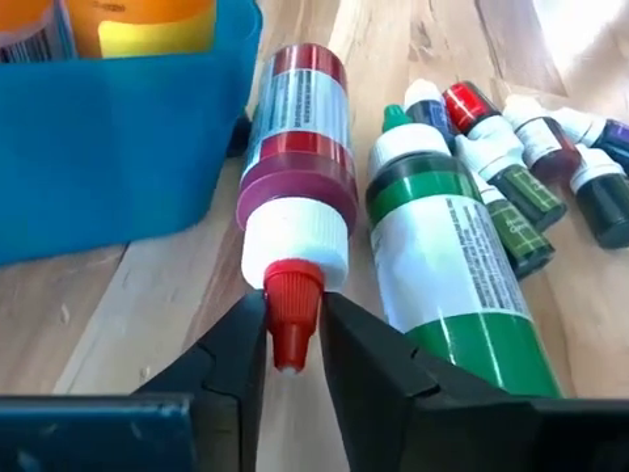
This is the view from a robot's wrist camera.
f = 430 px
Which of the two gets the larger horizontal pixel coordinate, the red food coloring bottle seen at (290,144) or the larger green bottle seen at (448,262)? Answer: the larger green bottle
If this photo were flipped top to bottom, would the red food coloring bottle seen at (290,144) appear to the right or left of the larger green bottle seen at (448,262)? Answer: left
